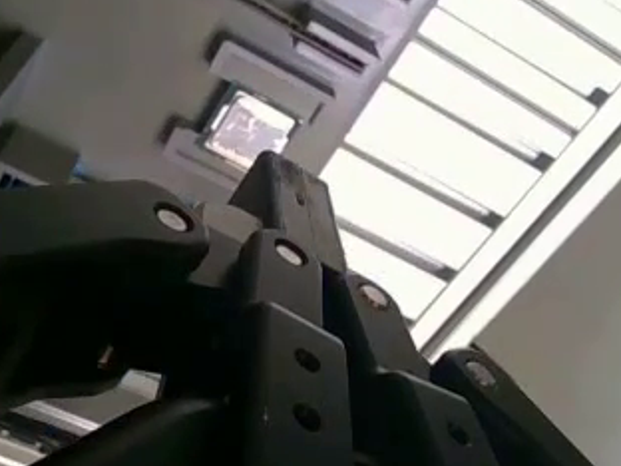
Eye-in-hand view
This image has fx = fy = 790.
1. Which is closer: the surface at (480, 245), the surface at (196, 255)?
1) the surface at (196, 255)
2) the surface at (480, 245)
1) the surface at (196, 255)
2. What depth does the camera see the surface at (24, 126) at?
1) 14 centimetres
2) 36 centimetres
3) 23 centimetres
2) 36 centimetres
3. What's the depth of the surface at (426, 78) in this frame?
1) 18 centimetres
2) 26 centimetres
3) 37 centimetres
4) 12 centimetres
3) 37 centimetres
